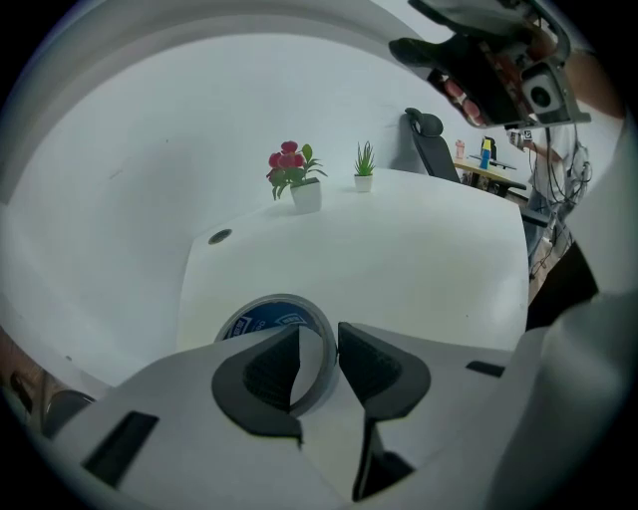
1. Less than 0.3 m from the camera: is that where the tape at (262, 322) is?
yes
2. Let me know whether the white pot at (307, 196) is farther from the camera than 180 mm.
yes
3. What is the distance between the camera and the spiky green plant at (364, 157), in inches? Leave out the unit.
14
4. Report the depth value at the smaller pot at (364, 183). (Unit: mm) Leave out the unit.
375
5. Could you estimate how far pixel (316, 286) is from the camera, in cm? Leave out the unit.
18
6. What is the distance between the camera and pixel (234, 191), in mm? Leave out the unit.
401
